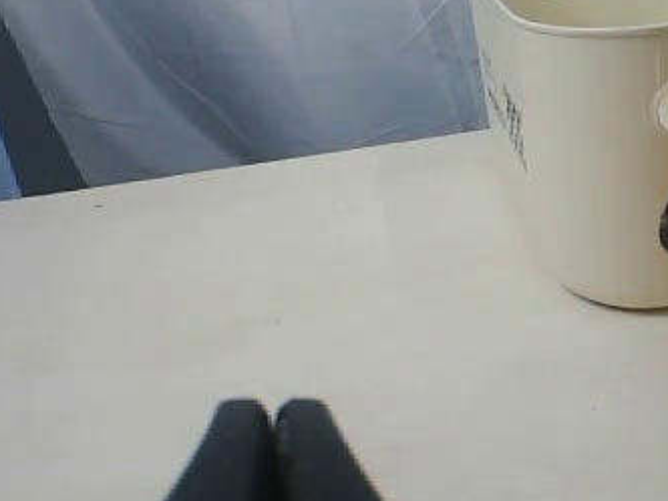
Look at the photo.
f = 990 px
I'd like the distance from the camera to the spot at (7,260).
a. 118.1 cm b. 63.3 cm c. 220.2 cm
b
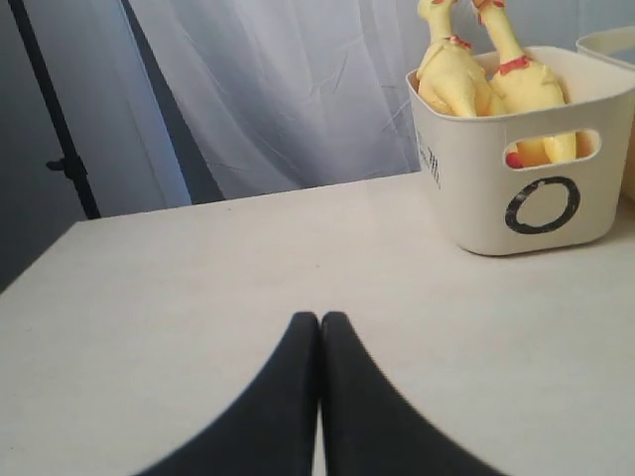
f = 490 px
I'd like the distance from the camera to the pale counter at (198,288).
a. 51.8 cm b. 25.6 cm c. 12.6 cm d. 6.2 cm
a
